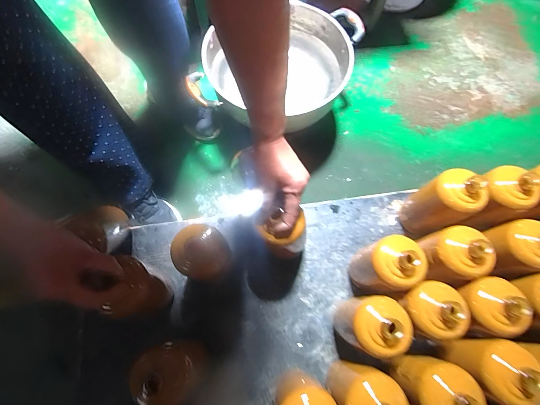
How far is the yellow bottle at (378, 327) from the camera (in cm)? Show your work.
Endpoints: (333, 327), (413, 327)
Real span ≈ 12.7 cm
Span in the image = 413 − 333 = 80 px
Focal length ≈ 290 px
Distance = focal length × real span ÷ span in the image = 290 × 12.7 ÷ 80 = 46.0 cm
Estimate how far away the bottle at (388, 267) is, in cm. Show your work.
Endpoints: (349, 265), (428, 265)
Real span ≈ 13.6 cm
Span in the image = 428 − 349 = 79 px
Distance = focal length × real span ÷ span in the image = 290 × 13.6 ÷ 79 = 49.9 cm
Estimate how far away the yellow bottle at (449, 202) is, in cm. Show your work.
Endpoints: (400, 222), (484, 180)
Real span ≈ 17.6 cm
Span in the image = √((484 − 400)² + (222 − 180)²) = 94 px
Distance = focal length × real span ÷ span in the image = 290 × 17.6 ÷ 94 = 54.3 cm
